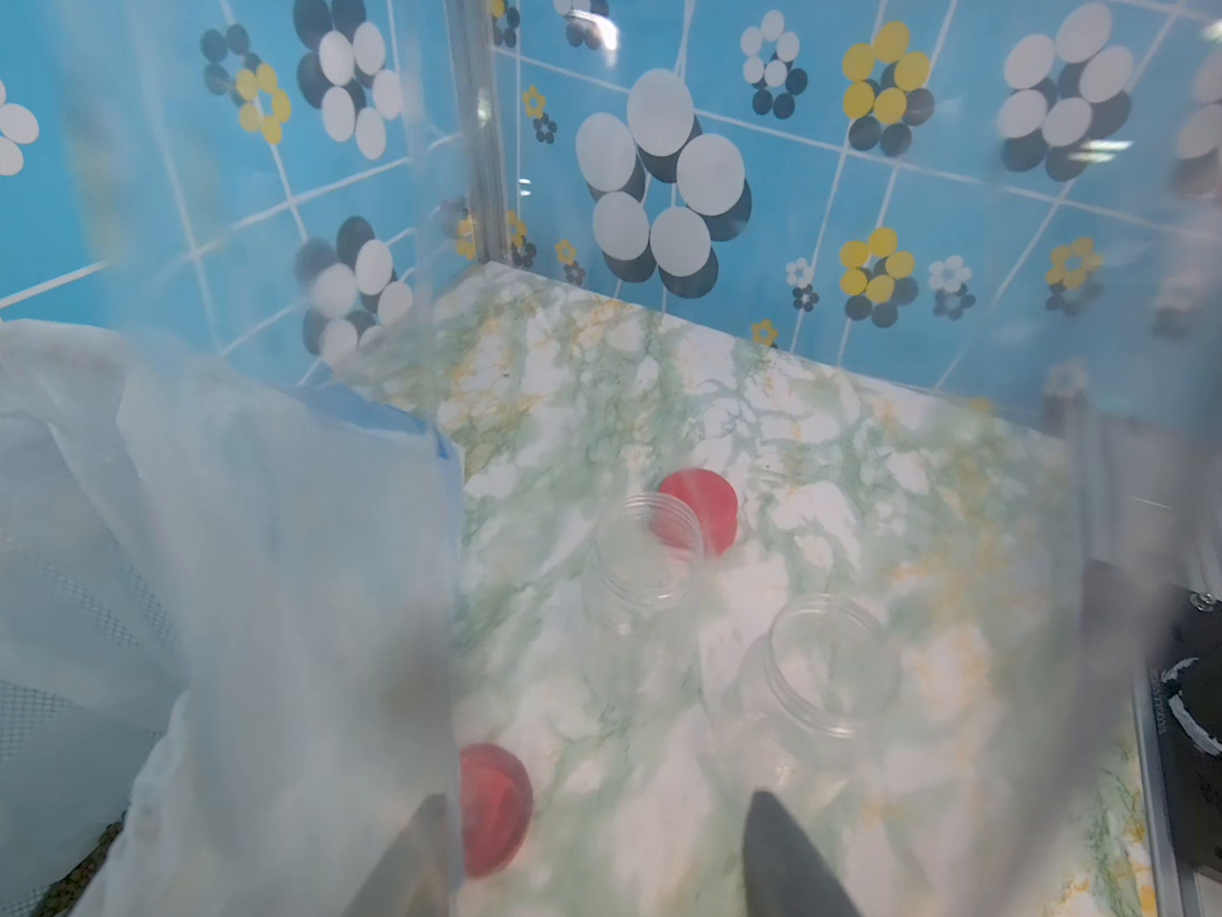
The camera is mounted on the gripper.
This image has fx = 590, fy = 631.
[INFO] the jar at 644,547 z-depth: 47.1 cm
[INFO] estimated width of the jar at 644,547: 8.2 cm
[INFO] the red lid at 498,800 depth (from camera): 34.2 cm
